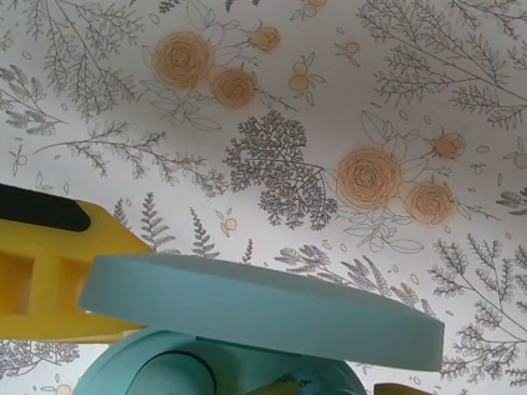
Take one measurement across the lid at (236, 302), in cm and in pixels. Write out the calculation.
Real span: about 5.5 cm
Edges: (89, 277), (442, 339)
Apparent span = sqrt((442 - 89)^2 + (339 - 277)^2) = 358 px
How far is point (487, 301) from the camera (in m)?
0.297
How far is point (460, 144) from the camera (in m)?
0.312
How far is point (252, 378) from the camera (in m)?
0.094
